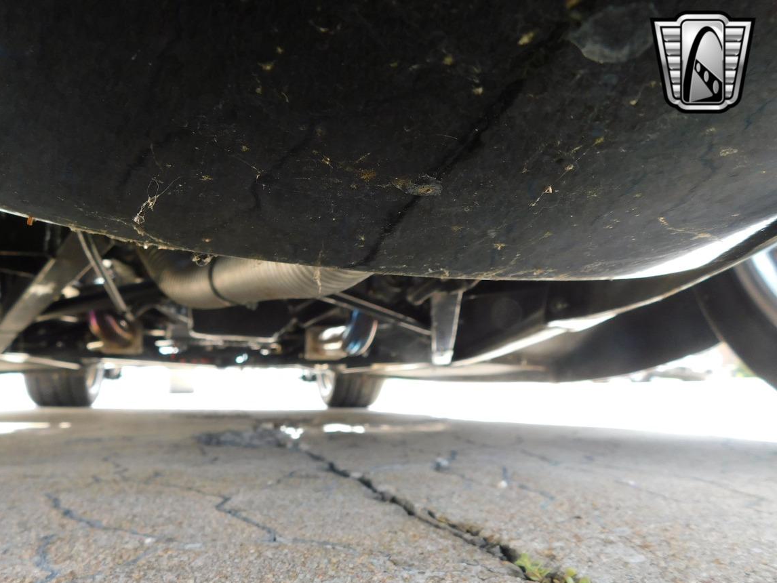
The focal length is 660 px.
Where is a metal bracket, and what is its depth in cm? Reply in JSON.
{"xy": [38, 294], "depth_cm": 149.5}
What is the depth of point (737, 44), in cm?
63.3
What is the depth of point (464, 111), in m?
0.684
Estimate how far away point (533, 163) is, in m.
0.733
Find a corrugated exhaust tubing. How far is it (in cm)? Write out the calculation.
Position in the image: (241, 279)
Opposite edges: (150, 276), (367, 276)
Size in pixels = 367 - 150 = 217 px
Actual size ≈ 41.5 cm
Depth = focal length * actual size / size in pixels = 660 * 41.5 / 217 = 126.2 cm
